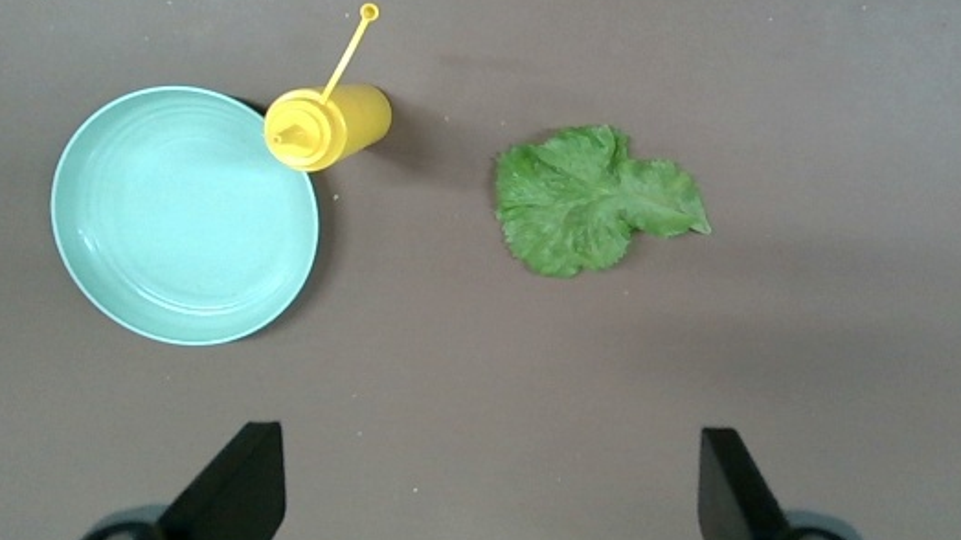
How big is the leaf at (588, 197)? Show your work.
Actual size ≈ 14.2 cm
Edge pixels: (504, 226), (679, 167)
Apparent size = √((679 − 504)² + (226 − 167)²) = 185 px
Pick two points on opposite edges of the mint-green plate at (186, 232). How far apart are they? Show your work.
Actual size ≈ 19.9 cm
Edge pixels: (98, 110), (266, 325)
Apparent size = √((266 − 98)² + (325 − 110)²) = 273 px
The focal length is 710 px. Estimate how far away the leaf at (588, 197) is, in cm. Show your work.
Depth = focal length × actual size ÷ apparent size = 710 × 14.2 ÷ 185 = 54.5 cm
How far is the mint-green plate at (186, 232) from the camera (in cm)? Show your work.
Depth = focal length × actual size ÷ apparent size = 710 × 19.9 ÷ 273 = 51.8 cm
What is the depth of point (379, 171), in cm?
55.2
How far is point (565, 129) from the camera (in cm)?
54.4
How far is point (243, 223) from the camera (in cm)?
55.0
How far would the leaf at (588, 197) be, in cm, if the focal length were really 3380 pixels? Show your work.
Depth = focal length × actual size ÷ apparent size = 3380 × 14.2 ÷ 185 = 259.4 cm
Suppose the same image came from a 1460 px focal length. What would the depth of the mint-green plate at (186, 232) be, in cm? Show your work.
Depth = focal length × actual size ÷ apparent size = 1460 × 19.9 ÷ 273 = 106.4 cm
